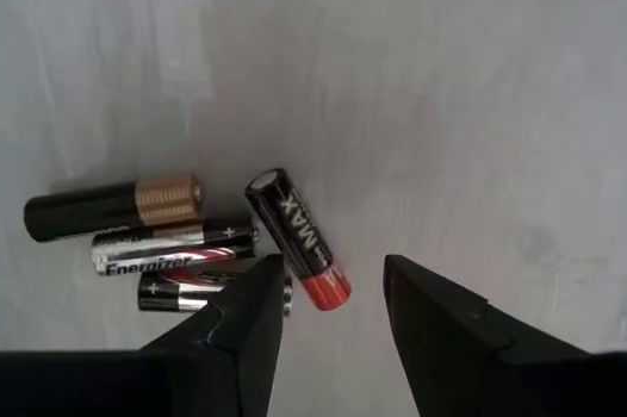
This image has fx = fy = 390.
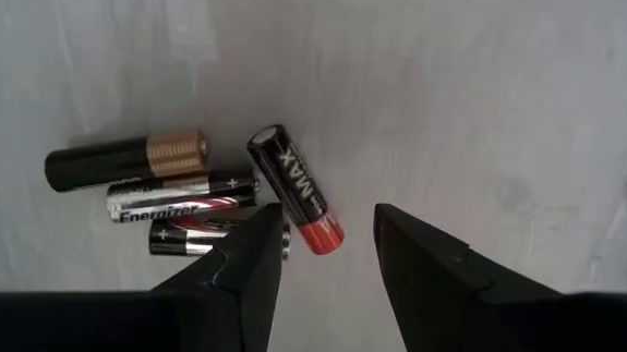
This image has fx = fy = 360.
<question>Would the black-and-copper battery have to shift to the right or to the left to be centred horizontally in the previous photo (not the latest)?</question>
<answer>right</answer>
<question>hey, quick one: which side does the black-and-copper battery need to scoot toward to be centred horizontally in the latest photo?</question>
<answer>right</answer>
